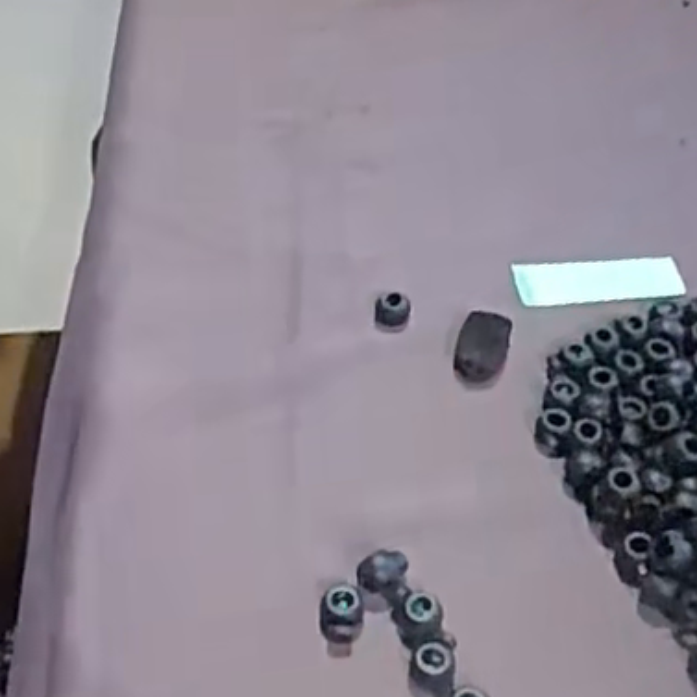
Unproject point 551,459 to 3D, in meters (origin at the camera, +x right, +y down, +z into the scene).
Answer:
(0.083, 0.045, 0.443)

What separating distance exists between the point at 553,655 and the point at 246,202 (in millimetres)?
265

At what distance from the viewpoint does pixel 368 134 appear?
58.1 centimetres

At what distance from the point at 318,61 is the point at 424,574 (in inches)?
12.62

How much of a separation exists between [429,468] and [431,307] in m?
0.09

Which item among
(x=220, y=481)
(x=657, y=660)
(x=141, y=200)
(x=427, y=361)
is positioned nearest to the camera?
(x=657, y=660)

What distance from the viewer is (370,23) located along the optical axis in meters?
0.64

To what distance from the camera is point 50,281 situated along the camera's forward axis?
168.0 cm

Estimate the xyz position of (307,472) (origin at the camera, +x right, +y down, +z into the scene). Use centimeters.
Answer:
(-1.6, 4.9, 43.7)

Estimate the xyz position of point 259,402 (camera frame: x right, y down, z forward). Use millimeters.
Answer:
(-37, 22, 455)

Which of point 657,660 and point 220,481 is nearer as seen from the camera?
point 657,660

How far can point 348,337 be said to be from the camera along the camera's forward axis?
0.48 metres

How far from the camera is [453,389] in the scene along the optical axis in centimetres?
46.3

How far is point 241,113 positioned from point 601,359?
239mm

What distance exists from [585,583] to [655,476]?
5.0 centimetres

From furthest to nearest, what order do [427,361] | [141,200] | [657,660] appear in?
[141,200] → [427,361] → [657,660]

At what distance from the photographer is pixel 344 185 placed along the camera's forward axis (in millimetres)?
548

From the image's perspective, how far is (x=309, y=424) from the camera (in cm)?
45.3

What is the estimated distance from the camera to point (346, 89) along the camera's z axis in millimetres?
600

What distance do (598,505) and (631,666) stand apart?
0.06m

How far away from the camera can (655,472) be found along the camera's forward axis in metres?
0.42

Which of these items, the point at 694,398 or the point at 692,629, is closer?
the point at 692,629

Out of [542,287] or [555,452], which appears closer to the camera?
[555,452]
